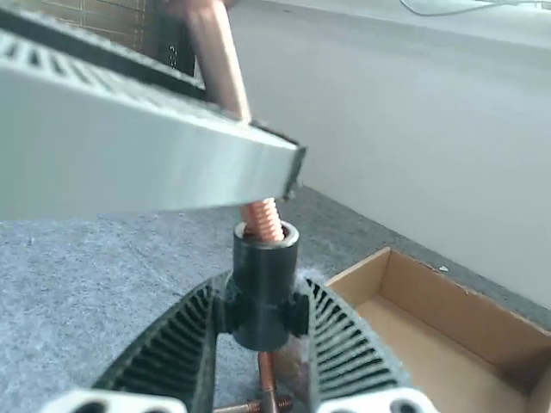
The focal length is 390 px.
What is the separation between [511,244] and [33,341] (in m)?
0.44

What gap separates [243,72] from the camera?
62.5cm

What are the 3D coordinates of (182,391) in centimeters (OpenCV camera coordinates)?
(-2.1, 3.7, 7.9)

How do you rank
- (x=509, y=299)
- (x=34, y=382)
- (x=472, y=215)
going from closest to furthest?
(x=34, y=382) < (x=509, y=299) < (x=472, y=215)

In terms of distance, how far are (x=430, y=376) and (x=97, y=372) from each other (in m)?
0.23

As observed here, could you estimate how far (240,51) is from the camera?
0.62 m

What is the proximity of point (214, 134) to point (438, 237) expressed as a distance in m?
0.45

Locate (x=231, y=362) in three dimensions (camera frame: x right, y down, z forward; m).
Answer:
(-0.038, 0.108, 0.270)

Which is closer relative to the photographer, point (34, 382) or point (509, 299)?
point (34, 382)

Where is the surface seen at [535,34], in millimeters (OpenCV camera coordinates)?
(225, -155, 349)

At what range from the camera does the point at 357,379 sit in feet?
0.27

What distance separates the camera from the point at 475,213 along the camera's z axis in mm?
435

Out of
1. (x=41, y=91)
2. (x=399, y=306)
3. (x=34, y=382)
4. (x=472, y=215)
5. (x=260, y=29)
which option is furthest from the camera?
(x=260, y=29)

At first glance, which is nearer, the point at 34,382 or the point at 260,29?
the point at 34,382

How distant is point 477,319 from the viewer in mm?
324

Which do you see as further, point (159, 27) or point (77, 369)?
point (159, 27)

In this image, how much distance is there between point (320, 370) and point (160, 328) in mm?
39

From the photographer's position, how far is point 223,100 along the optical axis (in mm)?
97

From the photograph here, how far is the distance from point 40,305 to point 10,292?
0.03m

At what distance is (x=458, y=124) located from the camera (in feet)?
1.40

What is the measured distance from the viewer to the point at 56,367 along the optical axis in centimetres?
24.1

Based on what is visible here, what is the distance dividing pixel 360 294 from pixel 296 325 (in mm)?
237

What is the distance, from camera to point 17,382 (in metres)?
0.23
